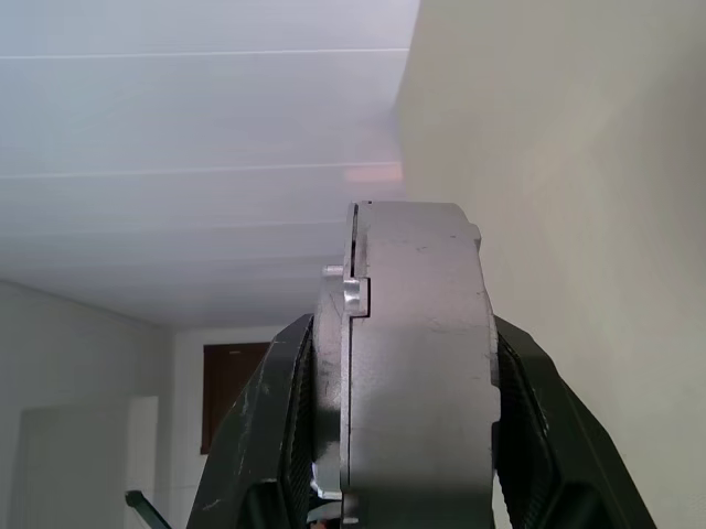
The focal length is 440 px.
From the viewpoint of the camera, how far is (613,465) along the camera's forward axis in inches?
2.43

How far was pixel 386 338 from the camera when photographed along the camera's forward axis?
7.2cm

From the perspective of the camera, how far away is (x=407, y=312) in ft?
0.242

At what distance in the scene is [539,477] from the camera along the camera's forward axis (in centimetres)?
6.4

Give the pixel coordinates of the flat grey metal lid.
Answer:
(334,364)

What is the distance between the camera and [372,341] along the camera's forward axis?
0.072 metres

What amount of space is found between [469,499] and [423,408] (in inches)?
0.60

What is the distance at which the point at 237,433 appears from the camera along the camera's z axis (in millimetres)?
64

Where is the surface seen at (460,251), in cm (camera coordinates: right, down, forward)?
(2.1, -0.2, 8.1)

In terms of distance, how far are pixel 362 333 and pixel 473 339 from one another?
0.018 m

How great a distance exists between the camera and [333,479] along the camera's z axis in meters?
0.072

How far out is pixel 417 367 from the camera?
70mm

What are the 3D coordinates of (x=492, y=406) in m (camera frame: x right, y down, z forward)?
(0.022, 0.022, 0.067)

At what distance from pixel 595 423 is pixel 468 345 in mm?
22
